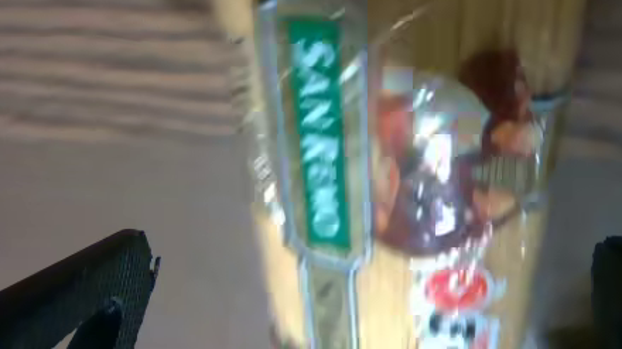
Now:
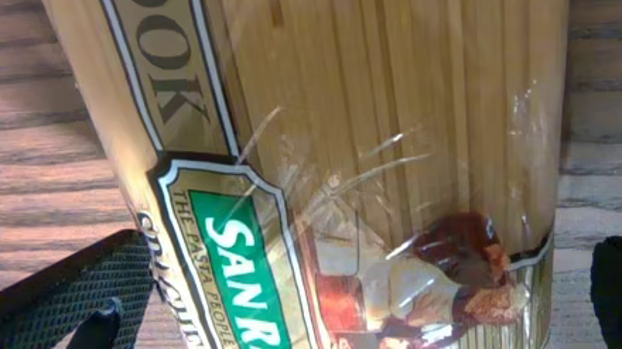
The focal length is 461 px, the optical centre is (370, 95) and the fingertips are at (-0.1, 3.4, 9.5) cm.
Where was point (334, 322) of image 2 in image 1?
[387, 139]
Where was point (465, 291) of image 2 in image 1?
[494, 120]
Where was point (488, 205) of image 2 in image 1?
[521, 48]
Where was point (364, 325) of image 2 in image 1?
[410, 142]
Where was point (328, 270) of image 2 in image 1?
[387, 88]
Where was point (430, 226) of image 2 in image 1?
[473, 56]
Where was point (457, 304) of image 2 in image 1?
[486, 133]
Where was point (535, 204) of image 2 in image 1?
[558, 54]
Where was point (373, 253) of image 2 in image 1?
[427, 73]
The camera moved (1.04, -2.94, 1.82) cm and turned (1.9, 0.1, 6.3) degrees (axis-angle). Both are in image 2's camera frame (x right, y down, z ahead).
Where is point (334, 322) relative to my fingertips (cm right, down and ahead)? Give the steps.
Match in image 1: (387, 139)
Lens distortion: small
Corrected for the turn = (387, 139) rotated by (-1.9, -0.1, -6.3) degrees = (392, 152)
Disparity in y = 152 - 322 = -170 px
Pixels from centre = 152 - 95 = 57 px
Depth = (focal length * move down - pixels from centre * move ahead) / disparity = (461 * (-2.94) - 57 * 1.82) / (-170) = (-1355.34 - 103.74) / (-170) = -1459.08 / (-170) = 8.6 cm
Right of the camera = (x - centre x) * depth / focal length = (334 - 370) * 8.6 / 461 = -0.7 cm
Down from the camera = (y - centre y) * depth / focal length = (322 - 95) * 8.6 / 461 = 4.2 cm
From the fingertips = (right, down, depth) - fingertips = (-0.7, 4.2, 8.6) - (-0.1, 3.4, 9.5) = (-0.6, 0.8, -0.9) cm
Between the fingers? yes
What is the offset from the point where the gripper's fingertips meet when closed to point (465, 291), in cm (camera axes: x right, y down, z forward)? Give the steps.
Match in image 1: (494, 120)
Lens distortion: small
Corrected for the turn = (494, 120) rotated by (-1.9, -0.1, -6.3) degrees = (496, 122)
Disparity in y = 122 - 291 = -169 px
Pixels from centre = 122 - 95 = 27 px
Depth = (focal length * move down - pixels from centre * move ahead) / disparity = (461 * (-2.94) - 27 * 1.82) / (-169) = (-1355.34 - 49.14) / (-169) = -1404.48 / (-169) = 8.3 cm
Right of the camera = (x - centre x) * depth / focal length = (465 - 370) * 8.3 / 461 = 1.7 cm
Down from the camera = (y - centre y) * depth / focal length = (291 - 95) * 8.3 / 461 = 3.5 cm
From the fingertips = (right, down, depth) - fingertips = (1.7, 3.5, 8.3) - (-0.1, 3.4, 9.5) = (1.8, 0.1, -1.2) cm
Between the fingers? yes
